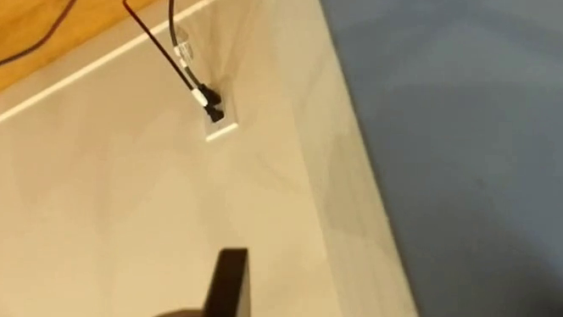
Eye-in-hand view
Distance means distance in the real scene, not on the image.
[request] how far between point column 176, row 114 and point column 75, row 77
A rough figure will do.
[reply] 36 centimetres
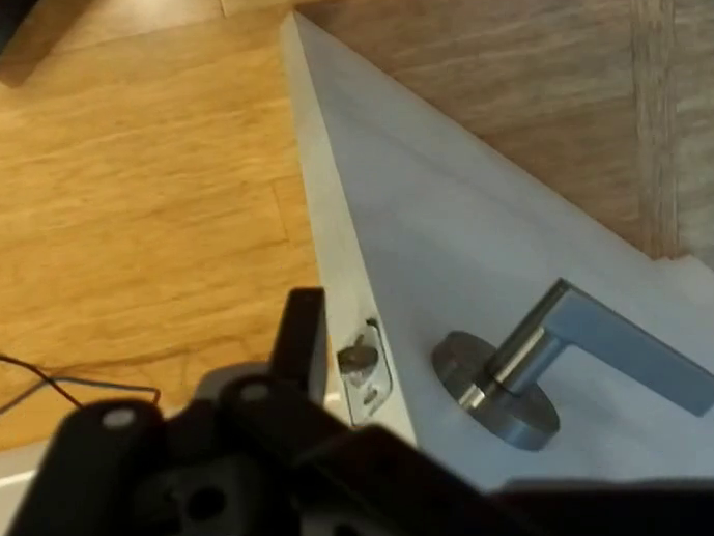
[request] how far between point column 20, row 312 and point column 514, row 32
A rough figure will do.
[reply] 97 centimetres
